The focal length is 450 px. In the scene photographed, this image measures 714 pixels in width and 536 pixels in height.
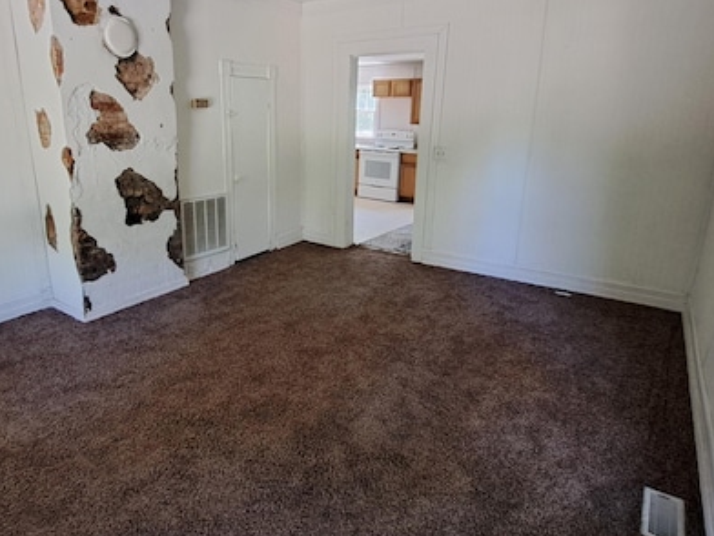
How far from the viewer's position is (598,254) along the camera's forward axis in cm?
372

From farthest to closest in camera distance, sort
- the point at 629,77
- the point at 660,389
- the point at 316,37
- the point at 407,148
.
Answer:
1. the point at 407,148
2. the point at 316,37
3. the point at 629,77
4. the point at 660,389

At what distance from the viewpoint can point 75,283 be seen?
2940 millimetres

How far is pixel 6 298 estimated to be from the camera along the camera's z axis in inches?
116

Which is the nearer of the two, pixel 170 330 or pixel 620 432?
pixel 620 432

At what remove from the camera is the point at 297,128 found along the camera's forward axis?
15.0ft

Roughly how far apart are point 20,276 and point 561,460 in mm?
3443

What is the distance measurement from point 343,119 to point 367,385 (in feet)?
9.20

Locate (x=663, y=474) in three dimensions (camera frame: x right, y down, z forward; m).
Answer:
(1.18, 0.79, 2.08)

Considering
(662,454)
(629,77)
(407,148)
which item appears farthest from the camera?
(407,148)

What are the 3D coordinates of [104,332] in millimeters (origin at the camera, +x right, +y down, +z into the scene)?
(-1686, 417, 2860)

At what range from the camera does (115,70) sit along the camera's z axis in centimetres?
273

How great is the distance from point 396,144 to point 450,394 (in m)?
5.16

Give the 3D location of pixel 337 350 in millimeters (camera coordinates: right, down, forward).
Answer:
(-150, 483, 2834)

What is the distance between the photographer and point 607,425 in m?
2.35

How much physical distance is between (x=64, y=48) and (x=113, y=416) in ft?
7.12

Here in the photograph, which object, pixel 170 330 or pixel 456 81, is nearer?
pixel 170 330

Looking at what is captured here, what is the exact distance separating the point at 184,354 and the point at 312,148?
270 cm

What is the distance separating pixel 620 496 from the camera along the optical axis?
1968 mm

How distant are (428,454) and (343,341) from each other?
3.25 ft

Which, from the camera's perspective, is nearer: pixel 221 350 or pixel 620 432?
pixel 620 432

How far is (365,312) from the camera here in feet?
11.0

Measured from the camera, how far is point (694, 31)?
9.94 ft
